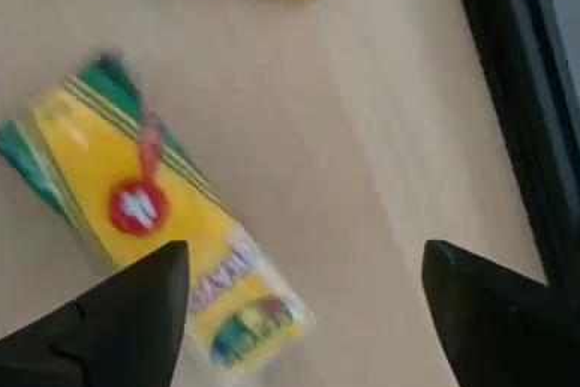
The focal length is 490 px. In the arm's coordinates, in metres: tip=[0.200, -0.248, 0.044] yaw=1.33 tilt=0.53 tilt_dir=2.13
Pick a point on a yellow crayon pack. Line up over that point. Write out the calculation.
Yellow crayon pack: at (68, 141)
Spot straight below the gripper: (258, 243)
Error right in the image ≈ -0.050 m
Error up in the image ≈ 0.027 m
Image right, in the arm's axes = (cos(yaw), sin(yaw)) = (cos(1.33), sin(1.33)) = (0.238, 0.971)
Image up, in the arm's axes = (-sin(yaw), cos(yaw)) = (-0.971, 0.238)
Move = error right × image right + error up × image up = -0.050 × (0.238, 0.971) + 0.027 × (-0.971, 0.238) = (-0.038, -0.042) m
Target = tip + move = (0.200, -0.248) + (-0.038, -0.042) = (0.162, -0.290) m
Distance to move = √((-0.038)² + (-0.042)²) = 0.057 m
Lined up to begin with (within 0.02 m)? 0.057 ≥ 0.02, so no
